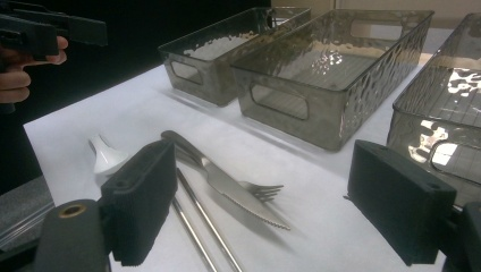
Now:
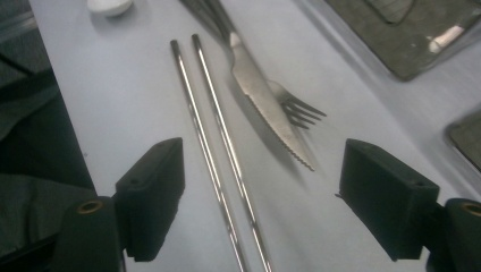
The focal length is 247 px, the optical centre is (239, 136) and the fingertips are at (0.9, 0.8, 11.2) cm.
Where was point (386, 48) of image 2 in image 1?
[313, 135]
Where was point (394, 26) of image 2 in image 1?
[306, 120]
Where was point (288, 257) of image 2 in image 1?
out of view
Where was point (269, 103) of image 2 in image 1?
[241, 194]
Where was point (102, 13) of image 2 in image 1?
[104, 173]
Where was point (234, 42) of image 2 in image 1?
[205, 163]
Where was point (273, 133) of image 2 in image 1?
[249, 212]
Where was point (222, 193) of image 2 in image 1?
out of view
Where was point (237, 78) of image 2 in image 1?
[213, 184]
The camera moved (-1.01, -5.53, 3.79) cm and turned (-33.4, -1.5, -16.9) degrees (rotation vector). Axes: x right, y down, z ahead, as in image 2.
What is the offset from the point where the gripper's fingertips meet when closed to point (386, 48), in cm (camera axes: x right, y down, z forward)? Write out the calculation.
Same point in image 1: (313, 135)
Lens distortion: small
Without the rotation = (313, 135) rotated by (33.4, 1.5, 16.9) degrees = (354, 3)
Disparity in y = 3 - 48 = -45 px
Pixels from centre = 3 - 136 = -133 px
Depth = (focal length * move down - pixels from centre * move ahead) / disparity = (247 * (-5.53) - (-133) * 3.79) / (-45) = (-1365.91 - (-504.07)) / (-45) = -861.84 / (-45) = 19.2 cm
Right of the camera: about 11.5 cm
Down from the camera: about -7.0 cm
Offset = (right, down, depth) - fingertips = (11.5, -7.0, 19.2) - (0.9, 0.8, 11.2) = (10.6, -7.8, 8.0) cm
Between the fingers? no
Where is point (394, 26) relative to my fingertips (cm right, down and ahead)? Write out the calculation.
Same point in image 1: (306, 120)
Lens distortion: small
Without the rotation = (306, 120) rotated by (33.4, 1.5, 16.9) degrees = (355, -19)
Disparity in y = -19 - 26 = -45 px
Pixels from centre = -19 - 136 = -155 px
Depth = (focal length * move down - pixels from centre * move ahead) / disparity = (247 * (-5.53) - (-155) * 3.79) / (-45) = (-1365.91 - (-587.45)) / (-45) = -778.46 / (-45) = 17.3 cm
Right of the camera: about 10.9 cm
Down from the camera: about -7.9 cm
Offset = (right, down, depth) - fingertips = (10.9, -7.9, 17.3) - (0.9, 0.8, 11.2) = (10.0, -8.7, 6.1) cm
Between the fingers? no
